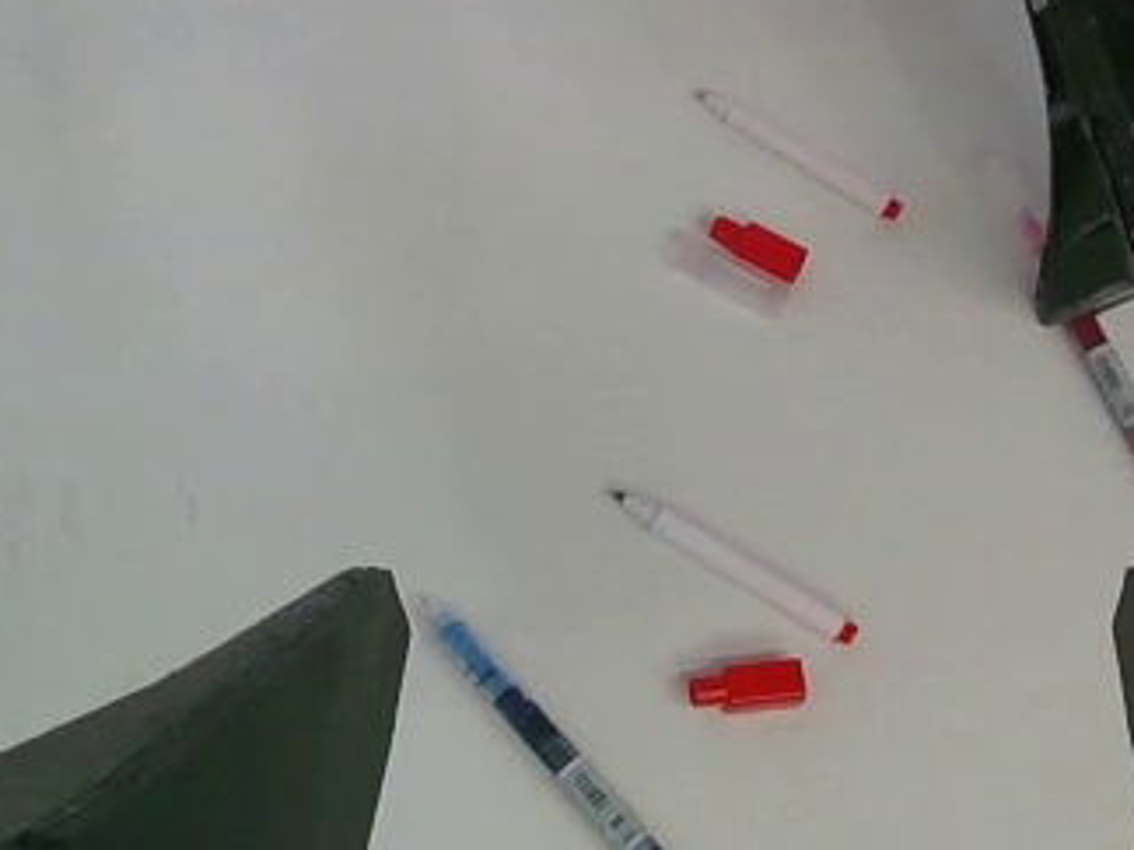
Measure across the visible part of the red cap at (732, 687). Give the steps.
Real size ≈ 3.3 cm
Opposite edges: (692, 692), (803, 680)
Apparent size = √((803 − 692)² + (692 − 680)²) = 112 px
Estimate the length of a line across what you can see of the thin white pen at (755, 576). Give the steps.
Real size ≈ 8.8 cm
Opposite edges: (610, 491), (854, 635)
Apparent size = √((854 − 610)² + (635 − 491)²) = 283 px
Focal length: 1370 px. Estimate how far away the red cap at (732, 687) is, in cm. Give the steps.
Depth = focal length × real size ÷ apparent size = 1370 × 3.3 ÷ 112 = 40.4 cm
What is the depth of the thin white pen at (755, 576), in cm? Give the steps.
Depth = focal length × real size ÷ apparent size = 1370 × 8.8 ÷ 283 = 42.6 cm
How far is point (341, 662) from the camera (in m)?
0.13
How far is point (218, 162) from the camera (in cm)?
45.0
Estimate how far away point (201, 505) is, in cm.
40.2
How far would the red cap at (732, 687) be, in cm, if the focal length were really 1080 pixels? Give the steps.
Depth = focal length × real size ÷ apparent size = 1080 × 3.3 ÷ 112 = 31.8 cm
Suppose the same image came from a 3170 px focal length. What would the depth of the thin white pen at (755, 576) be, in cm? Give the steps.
Depth = focal length × real size ÷ apparent size = 3170 × 8.8 ÷ 283 = 98.6 cm
